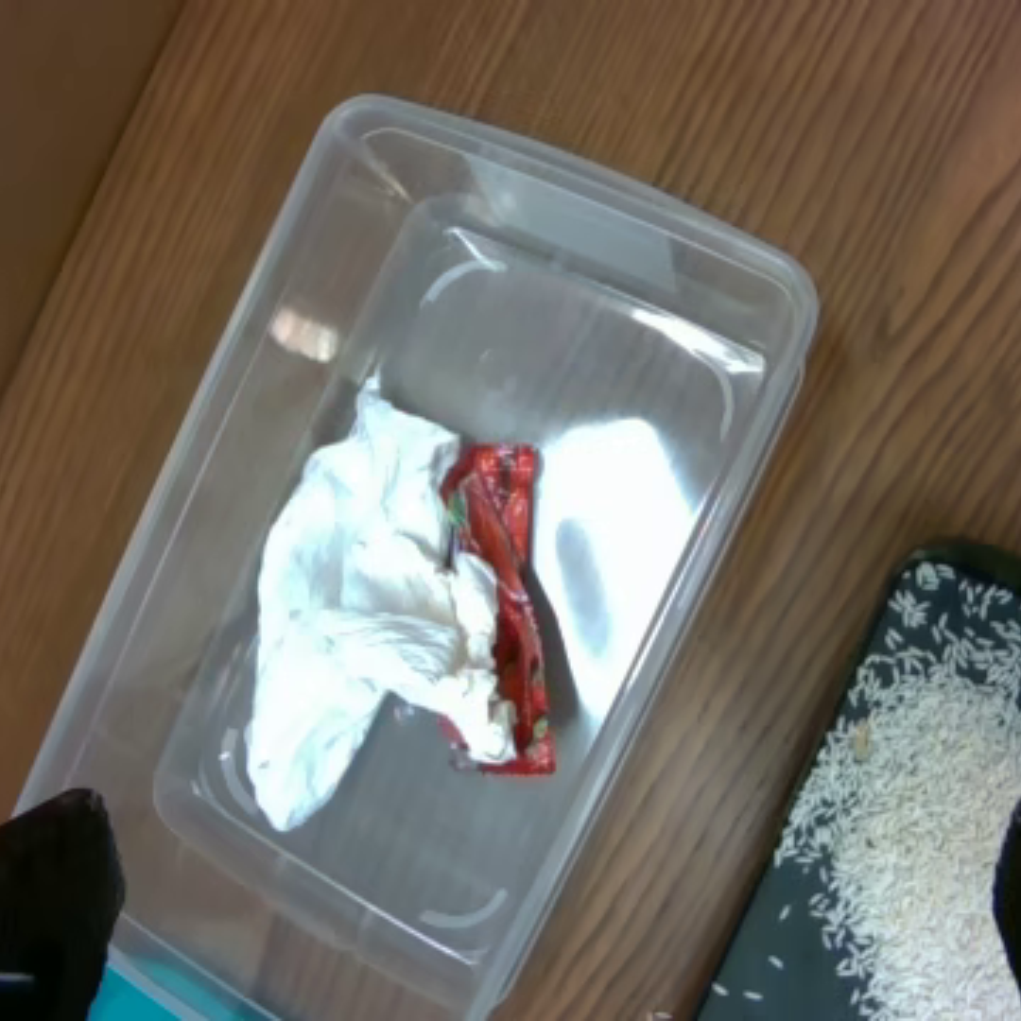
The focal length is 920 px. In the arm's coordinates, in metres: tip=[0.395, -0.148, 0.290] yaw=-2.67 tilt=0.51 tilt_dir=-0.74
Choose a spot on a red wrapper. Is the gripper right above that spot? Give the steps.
Red wrapper: pixel (489, 486)
Where the gripper would land: (694, 622)
Offset right in the image ≈ -0.085 m
Offset up in the image ≈ 0.057 m
Image right, in the arm's axes = (cos(yaw), sin(yaw)) = (cos(-2.67), sin(-2.67)) = (-0.891, -0.454)
Image up, in the arm's axes = (-sin(yaw), cos(yaw)) = (0.454, -0.891)
Move = offset right × image right + offset up × image up = -0.085 × (-0.891, -0.454) + 0.057 × (0.454, -0.891) = (0.102, -0.012) m
Goal = tip + move = (0.395, -0.148) + (0.102, -0.012) = (0.497, -0.160) m
Distance to move = √(0.102² + (-0.012)²) = 0.103 m
Lined up (within 0.02 m)? 0.103 ≥ 0.02, so no
